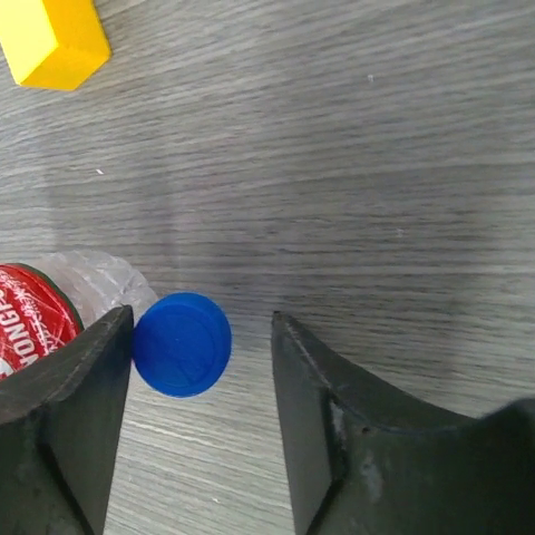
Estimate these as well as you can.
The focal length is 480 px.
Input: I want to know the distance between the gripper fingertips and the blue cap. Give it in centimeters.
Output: 1.6
